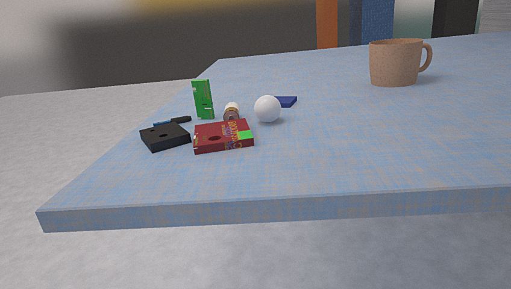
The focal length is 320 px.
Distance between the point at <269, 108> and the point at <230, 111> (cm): 6.4
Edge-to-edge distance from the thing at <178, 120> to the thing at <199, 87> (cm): 1.1
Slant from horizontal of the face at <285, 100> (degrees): 1
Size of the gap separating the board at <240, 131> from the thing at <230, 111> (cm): 0.6
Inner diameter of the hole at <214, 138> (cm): 1.8
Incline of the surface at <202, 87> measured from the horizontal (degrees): 90
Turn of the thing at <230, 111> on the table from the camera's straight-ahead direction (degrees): 1
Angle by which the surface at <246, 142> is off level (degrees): 90
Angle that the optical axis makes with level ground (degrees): 22
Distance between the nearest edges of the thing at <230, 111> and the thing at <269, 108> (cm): 2.5
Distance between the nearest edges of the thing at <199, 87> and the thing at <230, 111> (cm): 2.0
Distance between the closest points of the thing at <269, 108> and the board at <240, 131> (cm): 1.7
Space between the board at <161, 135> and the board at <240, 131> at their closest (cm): 0.5
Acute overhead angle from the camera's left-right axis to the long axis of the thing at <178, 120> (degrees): 17
